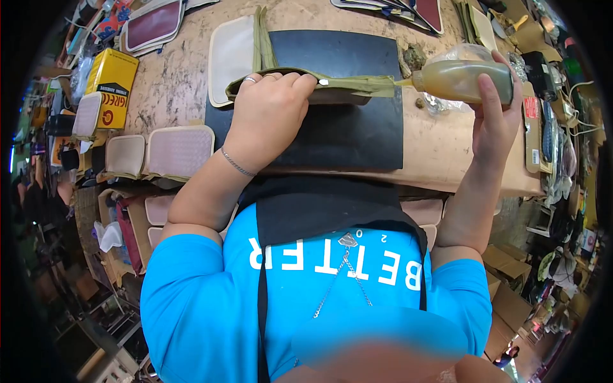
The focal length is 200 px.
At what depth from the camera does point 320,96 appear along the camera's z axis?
30.5 cm

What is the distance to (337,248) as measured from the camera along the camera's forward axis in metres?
0.220

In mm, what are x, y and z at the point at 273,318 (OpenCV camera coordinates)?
(-36, 123, 156)

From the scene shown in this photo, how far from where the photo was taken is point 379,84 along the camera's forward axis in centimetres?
21.9

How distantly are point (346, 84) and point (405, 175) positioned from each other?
0.250 m

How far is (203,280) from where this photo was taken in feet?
0.544

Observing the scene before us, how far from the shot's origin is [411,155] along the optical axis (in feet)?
1.247

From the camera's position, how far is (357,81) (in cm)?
22.8

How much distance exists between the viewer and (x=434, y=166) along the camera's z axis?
0.384 meters

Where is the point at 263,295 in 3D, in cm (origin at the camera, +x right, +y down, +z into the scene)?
(-4.6, 10.2, 16.5)

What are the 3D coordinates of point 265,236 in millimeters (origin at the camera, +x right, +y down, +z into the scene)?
(-52, 54, 213)

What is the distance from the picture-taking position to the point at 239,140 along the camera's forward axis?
0.677 ft

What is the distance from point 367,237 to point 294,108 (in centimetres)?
17.6

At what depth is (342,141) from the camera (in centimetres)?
35.8

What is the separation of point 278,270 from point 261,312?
0.170ft

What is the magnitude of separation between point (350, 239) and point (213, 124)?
328 millimetres

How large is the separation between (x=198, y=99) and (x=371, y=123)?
37.9 centimetres

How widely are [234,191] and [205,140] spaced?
0.175 metres
